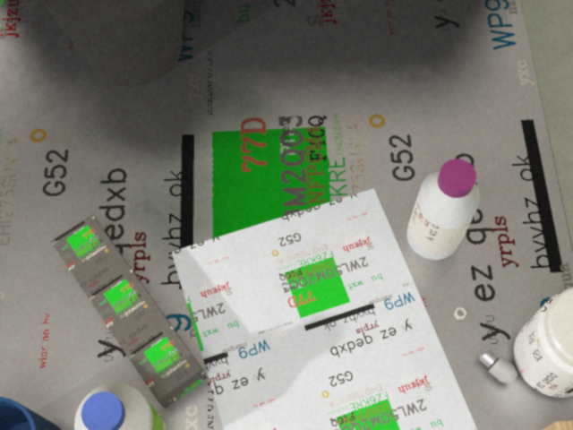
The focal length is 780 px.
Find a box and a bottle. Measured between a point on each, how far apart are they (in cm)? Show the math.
Box: pixel (129, 312), depth: about 68.9 cm
Bottle: pixel (443, 210), depth: about 65.8 cm
Offset across the image: about 28.7 cm
Depth offset = 68.9 - 65.8 = 3.1 cm
Straight-line distance = sqrt(offset across the image^2 + depth offset^2) = sqrt(28.7^2 + 3.1^2) = 28.9 cm
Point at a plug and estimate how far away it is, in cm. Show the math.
Location: (499, 366)
Edges: (483, 353), (513, 379)
Apparent span = sqrt((513 - 483)^2 + (379 - 353)^2) = 40 px
Real span: about 3.3 cm
Depth = focal length * real span / apparent span = 780 * 3.3 / 40 = 64.3 cm
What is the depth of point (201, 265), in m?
0.745
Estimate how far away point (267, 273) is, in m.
0.741
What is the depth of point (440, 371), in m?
0.701
